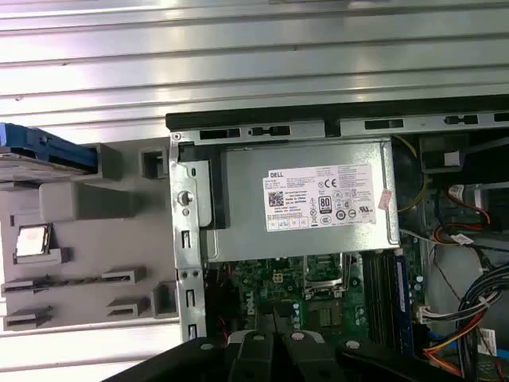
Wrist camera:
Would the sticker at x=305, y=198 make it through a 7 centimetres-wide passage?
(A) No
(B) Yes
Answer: (B) Yes
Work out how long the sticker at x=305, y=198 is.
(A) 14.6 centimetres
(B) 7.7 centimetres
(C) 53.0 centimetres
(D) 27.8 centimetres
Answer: (B) 7.7 centimetres
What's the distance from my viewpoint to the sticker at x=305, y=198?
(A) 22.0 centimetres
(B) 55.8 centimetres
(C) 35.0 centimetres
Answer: (A) 22.0 centimetres
